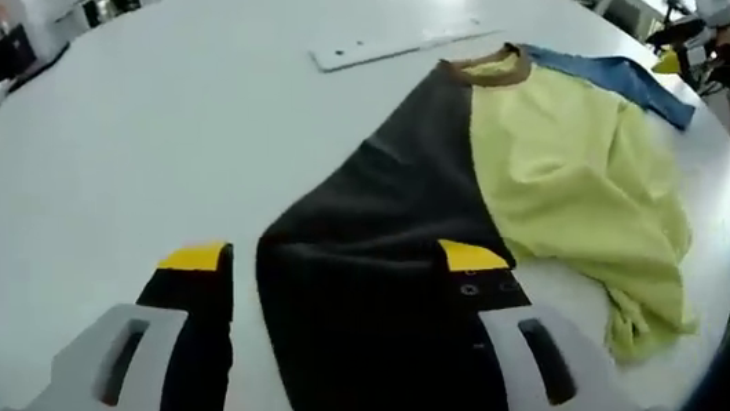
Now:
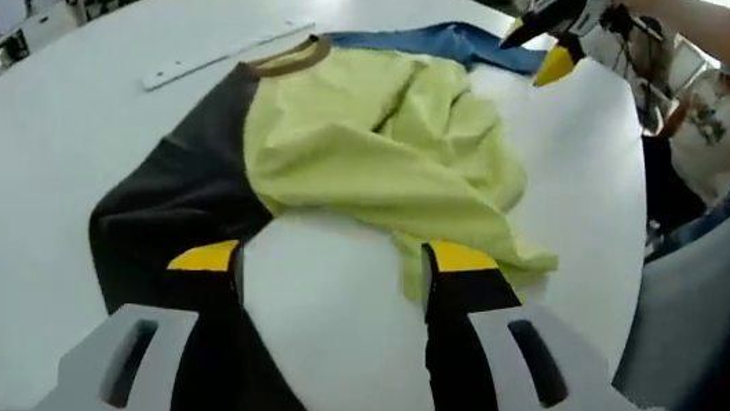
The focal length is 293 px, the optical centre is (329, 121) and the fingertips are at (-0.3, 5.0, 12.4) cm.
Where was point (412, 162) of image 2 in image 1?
[634, 218]
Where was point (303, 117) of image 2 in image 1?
[532, 146]
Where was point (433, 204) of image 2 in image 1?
[647, 265]
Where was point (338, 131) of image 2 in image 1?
[587, 176]
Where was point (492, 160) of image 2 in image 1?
[669, 220]
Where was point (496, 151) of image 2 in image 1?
[674, 210]
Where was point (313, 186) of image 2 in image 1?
[568, 239]
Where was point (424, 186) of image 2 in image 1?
[646, 247]
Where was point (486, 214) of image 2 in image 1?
[675, 278]
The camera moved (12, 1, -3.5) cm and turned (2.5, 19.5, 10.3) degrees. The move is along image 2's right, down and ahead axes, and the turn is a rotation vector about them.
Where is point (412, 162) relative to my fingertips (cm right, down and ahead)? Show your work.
In image 1: (634, 218)
Lens distortion: too large to triangulate
Depth ≈ 20.8 cm
Right of the camera ≈ 6.1 cm
Down from the camera ≈ 3.0 cm
Offset = (right, down, depth) - fingertips = (6.1, 3.0, 20.8) - (-0.3, 5.0, 12.4) = (6.4, -2.0, 8.4) cm
Would the fingertips close on that exact spot? no
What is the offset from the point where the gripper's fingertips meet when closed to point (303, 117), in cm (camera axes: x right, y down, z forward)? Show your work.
In image 1: (532, 146)
Lens distortion: too large to triangulate
Depth ≈ 28.3 cm
Right of the camera = (x - centre x) · depth / focal length = (303 - 329) · 28.3 / 293 = -2.5 cm
Down from the camera = (y - centre y) · depth / focal length = (117 - 121) · 28.3 / 293 = -0.4 cm
Offset = (right, down, depth) - fingertips = (-2.5, -0.4, 28.3) - (-0.3, 5.0, 12.4) = (-2.2, -5.4, 15.9) cm
Would the fingertips close on that exact spot? no
